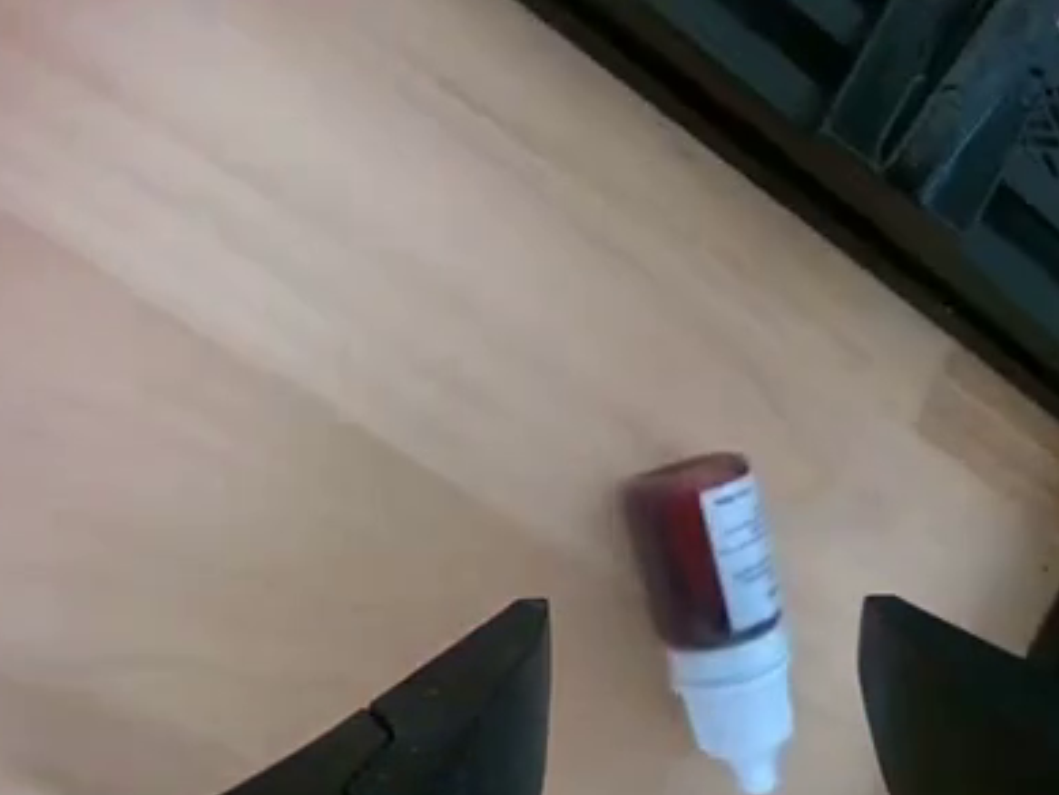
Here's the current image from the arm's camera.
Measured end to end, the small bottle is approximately 4.9 cm.
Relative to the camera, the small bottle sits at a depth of 11.6 cm.
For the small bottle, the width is 1.6 cm.
